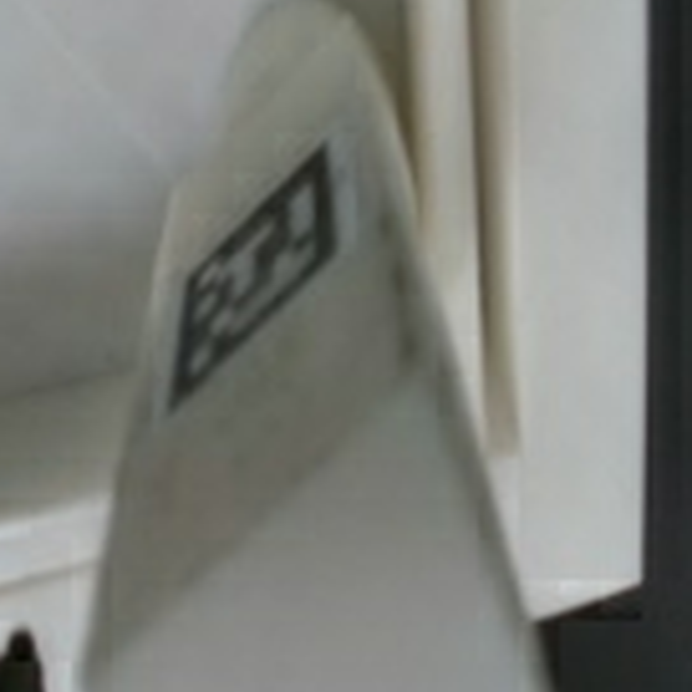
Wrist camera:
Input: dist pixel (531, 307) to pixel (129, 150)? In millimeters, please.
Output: 71 millimeters
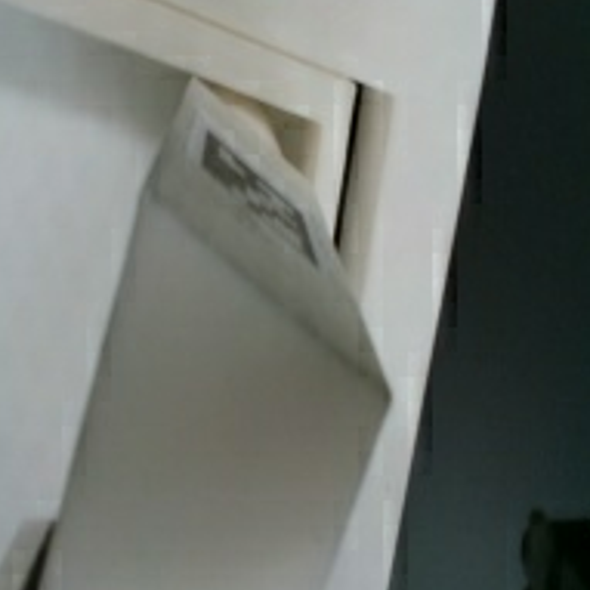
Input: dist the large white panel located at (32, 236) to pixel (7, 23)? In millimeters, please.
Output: 32 millimeters
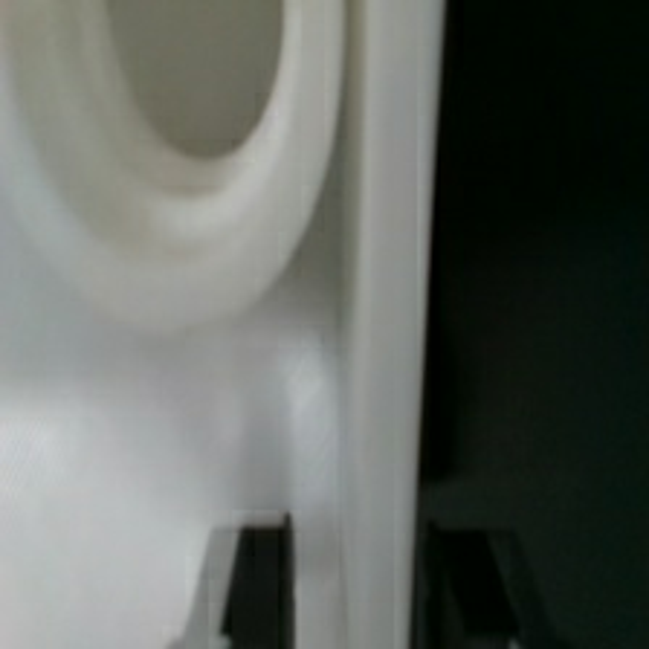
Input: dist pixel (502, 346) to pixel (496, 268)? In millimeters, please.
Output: 9 millimeters
